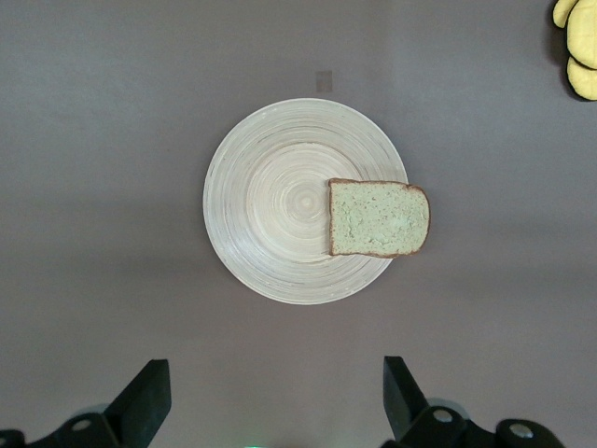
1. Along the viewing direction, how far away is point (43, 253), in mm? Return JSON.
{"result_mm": 573}
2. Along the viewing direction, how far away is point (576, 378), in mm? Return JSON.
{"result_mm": 630}
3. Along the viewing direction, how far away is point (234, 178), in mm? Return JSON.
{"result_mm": 530}
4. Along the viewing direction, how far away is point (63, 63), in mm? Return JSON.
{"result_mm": 513}
